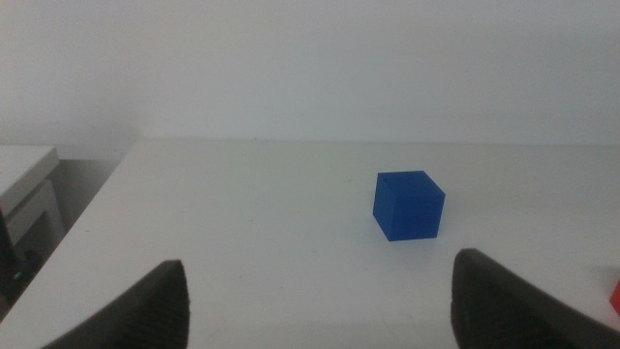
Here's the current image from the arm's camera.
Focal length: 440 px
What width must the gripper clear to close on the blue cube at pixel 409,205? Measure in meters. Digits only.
0.072
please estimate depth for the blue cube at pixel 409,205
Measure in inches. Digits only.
16.6
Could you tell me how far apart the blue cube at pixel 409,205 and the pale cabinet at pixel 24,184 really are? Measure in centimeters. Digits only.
47.6
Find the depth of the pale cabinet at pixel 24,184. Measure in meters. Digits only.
0.558
